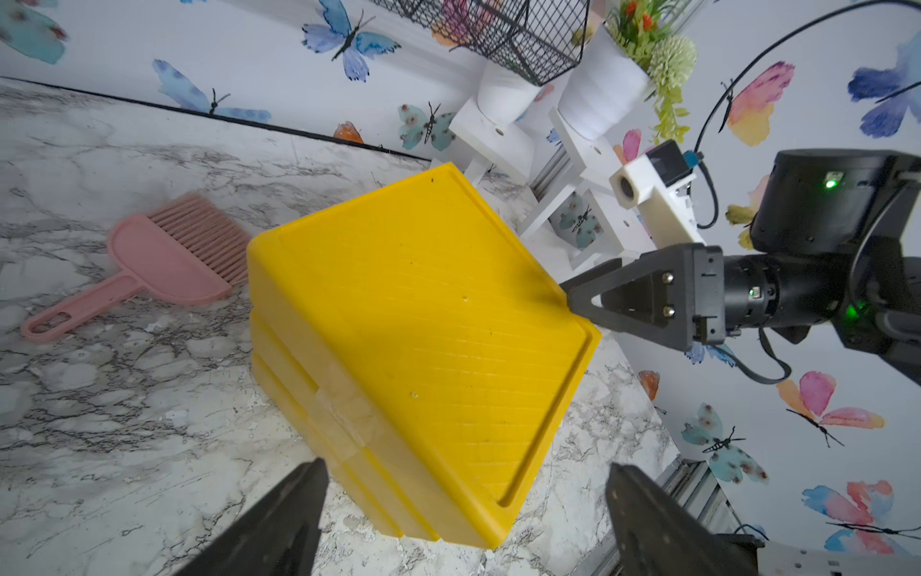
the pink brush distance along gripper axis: 266 mm.
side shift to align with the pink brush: 309 mm left.
